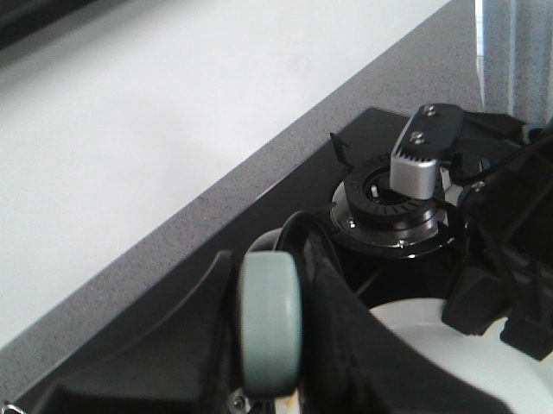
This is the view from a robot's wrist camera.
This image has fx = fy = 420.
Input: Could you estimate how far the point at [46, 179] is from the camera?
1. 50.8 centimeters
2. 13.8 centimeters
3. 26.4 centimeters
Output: 1
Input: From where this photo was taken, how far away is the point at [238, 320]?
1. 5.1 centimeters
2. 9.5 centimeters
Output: 2
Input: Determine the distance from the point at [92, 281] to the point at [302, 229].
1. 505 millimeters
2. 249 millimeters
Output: 1
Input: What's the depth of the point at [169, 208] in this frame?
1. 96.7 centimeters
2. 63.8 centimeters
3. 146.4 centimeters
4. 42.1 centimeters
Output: 2
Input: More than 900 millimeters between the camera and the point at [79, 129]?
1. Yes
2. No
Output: 2
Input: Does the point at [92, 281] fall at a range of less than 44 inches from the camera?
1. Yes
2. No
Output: 1
